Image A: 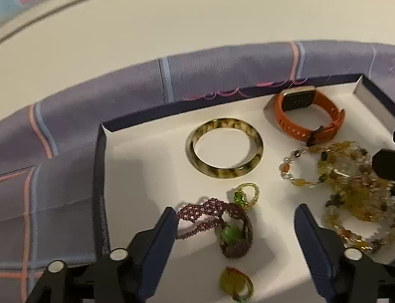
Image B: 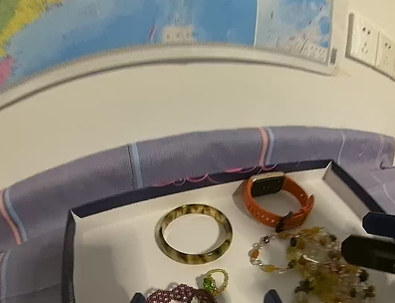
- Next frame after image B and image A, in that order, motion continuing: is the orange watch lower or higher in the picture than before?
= higher
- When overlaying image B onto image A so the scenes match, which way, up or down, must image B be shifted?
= up
